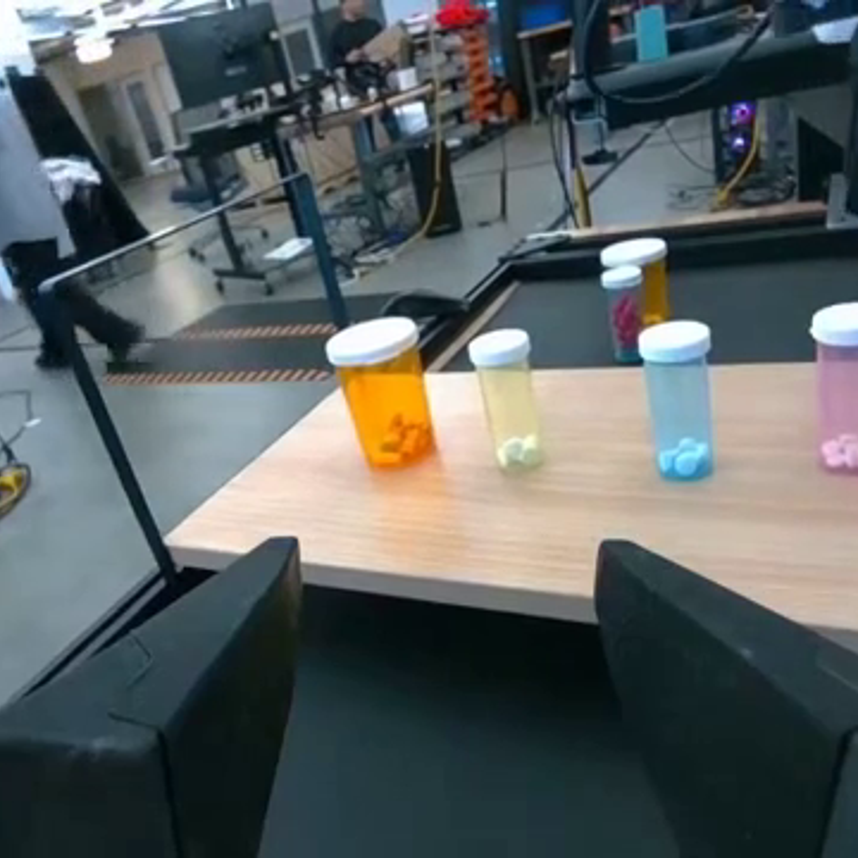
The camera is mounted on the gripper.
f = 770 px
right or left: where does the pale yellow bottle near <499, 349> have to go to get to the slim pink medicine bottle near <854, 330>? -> right
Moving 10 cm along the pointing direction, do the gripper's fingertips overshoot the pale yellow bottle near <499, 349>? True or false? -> false
